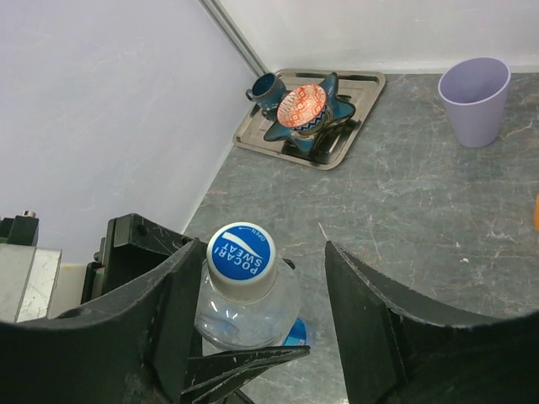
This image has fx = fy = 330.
How long is the lilac cup located at x=472, y=88 from one end to the other? [inches] No need to be exact. Leave out the unit.
5

The lilac cup located at x=472, y=88 or the tray located at x=360, y=87: which one is farther away from the camera?
tray

